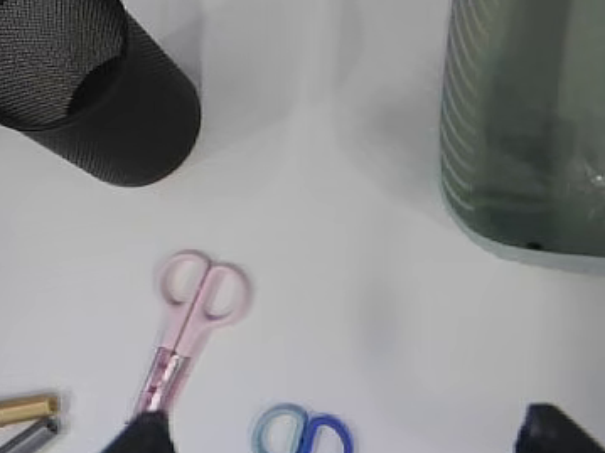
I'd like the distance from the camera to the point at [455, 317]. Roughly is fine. approx. 43 cm
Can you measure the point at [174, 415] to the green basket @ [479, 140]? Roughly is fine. approx. 22 cm
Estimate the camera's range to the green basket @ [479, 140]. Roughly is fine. approx. 44 cm
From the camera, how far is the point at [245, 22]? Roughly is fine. approx. 49 cm
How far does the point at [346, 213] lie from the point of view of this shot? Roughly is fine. approx. 45 cm
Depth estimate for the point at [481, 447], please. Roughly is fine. approx. 41 cm
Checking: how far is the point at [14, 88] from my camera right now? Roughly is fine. approx. 44 cm
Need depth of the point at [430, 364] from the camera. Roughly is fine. approx. 42 cm
